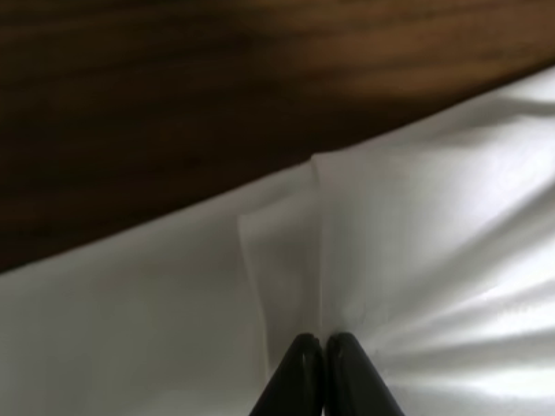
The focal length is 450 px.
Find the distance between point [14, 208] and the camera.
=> 0.107 meters or so.
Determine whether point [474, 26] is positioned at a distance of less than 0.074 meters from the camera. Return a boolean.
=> False
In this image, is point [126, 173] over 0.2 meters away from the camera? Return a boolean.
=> False
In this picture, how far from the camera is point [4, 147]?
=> The depth is 0.107 meters.
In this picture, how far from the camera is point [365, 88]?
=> Estimated at 0.120 meters.
